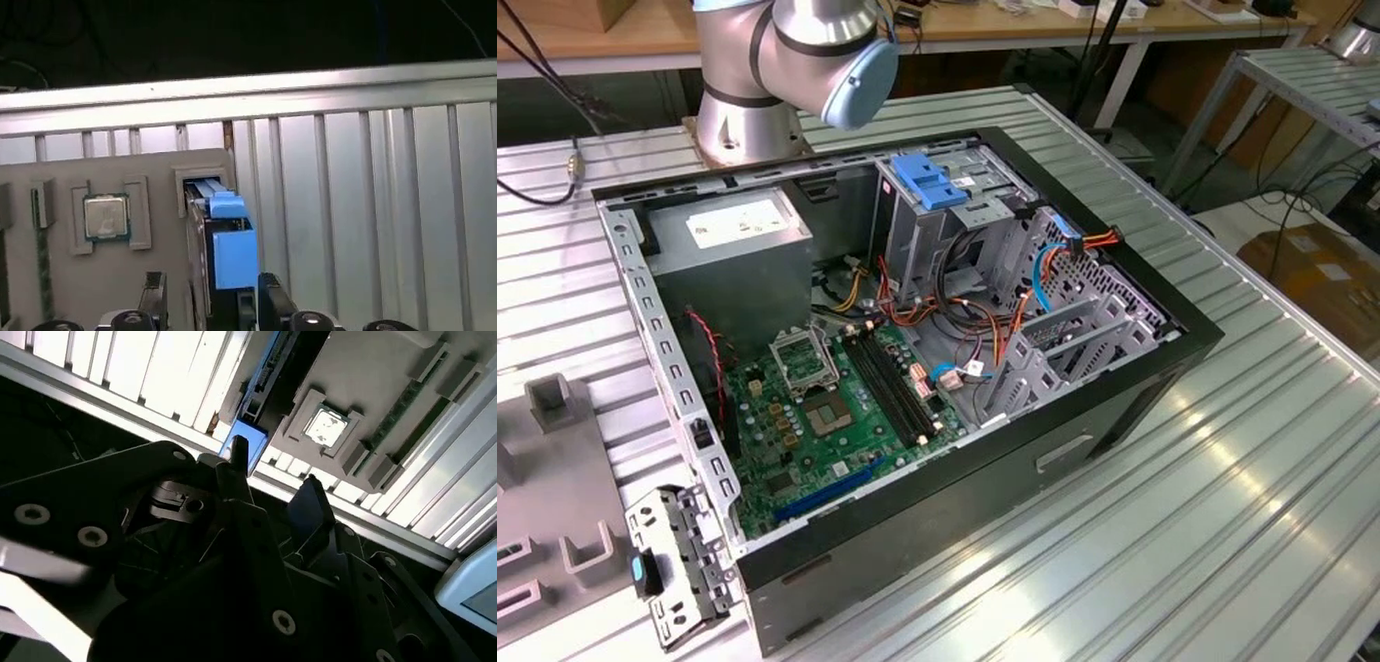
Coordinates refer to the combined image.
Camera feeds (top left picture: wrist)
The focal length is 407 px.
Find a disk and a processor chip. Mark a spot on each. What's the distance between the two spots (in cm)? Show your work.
Disk: pixel (232, 256), depth ≈ 18.7 cm
Processor chip: pixel (105, 216), depth ≈ 32.3 cm
Difference in the image plane ≈ 8.7 cm
Depth difference = 32.3 − 18.7 = 13.6 cm
Total distance = √(difference in the image plane² + depth difference²) = √(8.7² + 13.6²) = 16.1 cm
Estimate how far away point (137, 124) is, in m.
0.345
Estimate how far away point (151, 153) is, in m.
0.340
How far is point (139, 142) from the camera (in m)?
0.345
